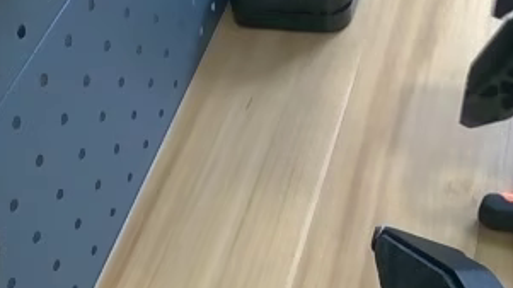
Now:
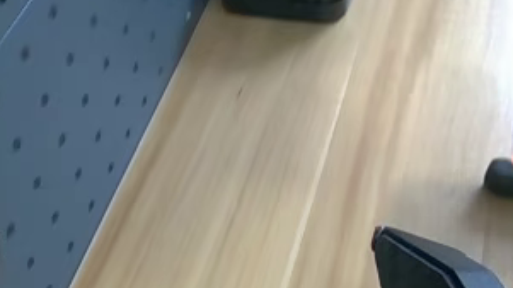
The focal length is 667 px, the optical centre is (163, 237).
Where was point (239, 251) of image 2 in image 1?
[248, 250]
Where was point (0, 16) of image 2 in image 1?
[19, 49]
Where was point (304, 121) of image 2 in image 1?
[309, 127]
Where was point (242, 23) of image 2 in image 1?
[253, 35]
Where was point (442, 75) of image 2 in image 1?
[442, 78]
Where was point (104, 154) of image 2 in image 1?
[122, 164]
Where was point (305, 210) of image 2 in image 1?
[310, 210]
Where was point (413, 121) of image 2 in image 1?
[413, 124]
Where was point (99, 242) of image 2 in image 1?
[120, 245]
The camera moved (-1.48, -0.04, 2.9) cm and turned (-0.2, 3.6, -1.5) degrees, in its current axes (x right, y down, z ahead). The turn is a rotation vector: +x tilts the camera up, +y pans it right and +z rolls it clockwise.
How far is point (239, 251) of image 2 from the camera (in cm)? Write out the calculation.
In image 1: (248, 250)
Lens distortion: small
Without the rotation = (248, 250) rotated by (0.2, -3.6, 1.5) degrees = (205, 249)
Parallax in x = 205 - 239 = -34 px
Pixels from centre = 205 - 163 = 42 px
Depth = (focal length * move right - pixels from centre * move ahead) / parallax = (667 * (-1.48) - 42 * 2.9) / (-34) = (-987.16 - 121.8) / (-34) = -1108.96 / (-34) = 32.6 cm
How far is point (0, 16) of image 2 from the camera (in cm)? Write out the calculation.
In image 1: (19, 49)
Lens distortion: small
Without the rotation = (19, 49) rotated by (0.2, -3.6, 1.5) degrees = (-21, 39)
Parallax in y = 39 - 16 = 23 px
Pixels from centre = 39 - 237 = -198 px
Depth = (focal length * move down - pixels from centre * move ahead) / parallax = (667 * (-0.04) - (-198) * 2.9) / 23 = (-26.68 - (-574.2)) / 23 = 547.52 / 23 = 23.8 cm
